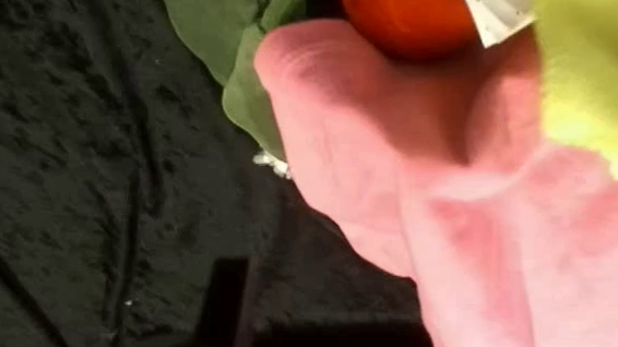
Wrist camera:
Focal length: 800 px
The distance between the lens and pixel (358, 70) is 10 inches.
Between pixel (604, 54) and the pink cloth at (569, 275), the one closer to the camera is pixel (604, 54).
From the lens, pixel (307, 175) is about 10 inches away.
